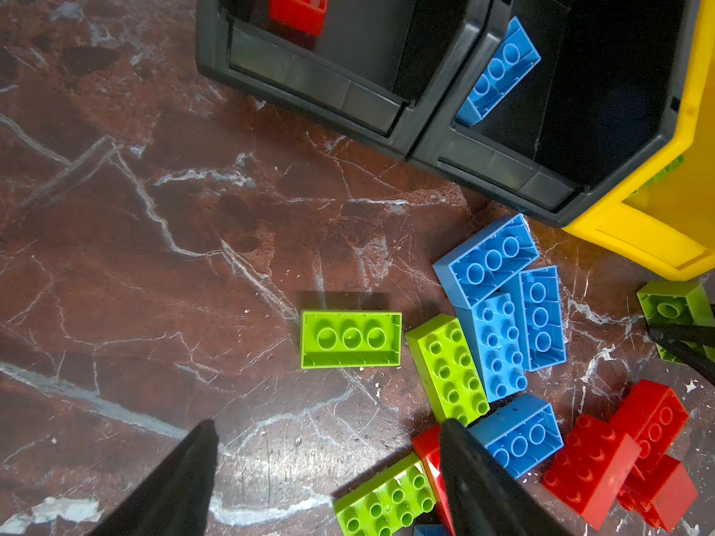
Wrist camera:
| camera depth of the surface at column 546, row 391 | 254 millimeters. |
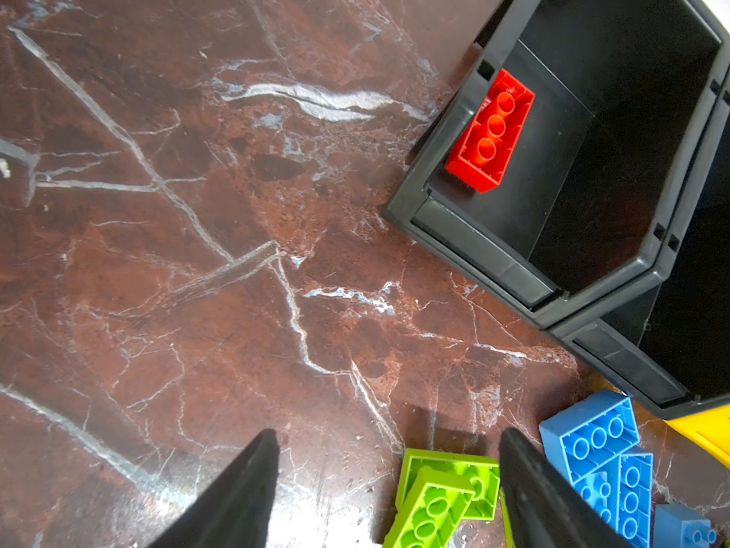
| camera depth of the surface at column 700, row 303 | 201 millimeters. |
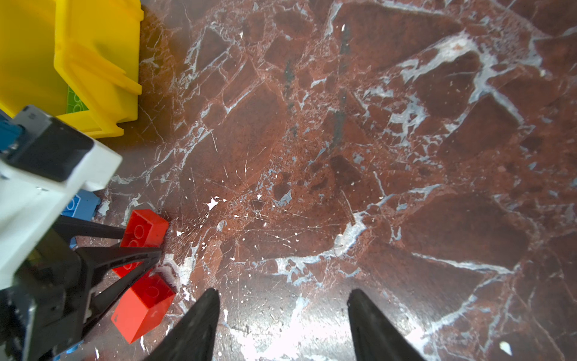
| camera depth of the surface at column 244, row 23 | 212 millimeters. |
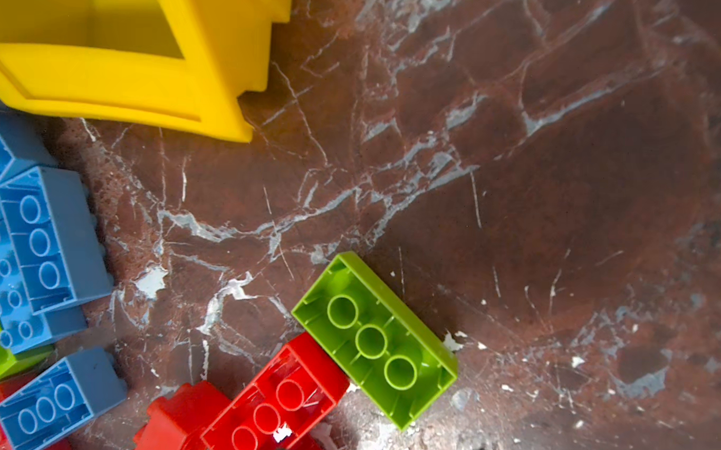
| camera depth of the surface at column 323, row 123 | 167 millimeters. |
